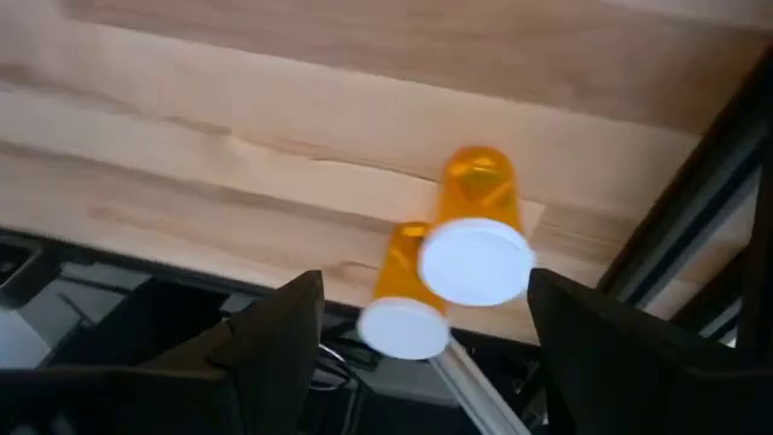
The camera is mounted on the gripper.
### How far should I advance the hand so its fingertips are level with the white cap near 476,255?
4.3 cm.

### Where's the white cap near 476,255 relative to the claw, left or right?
Right.

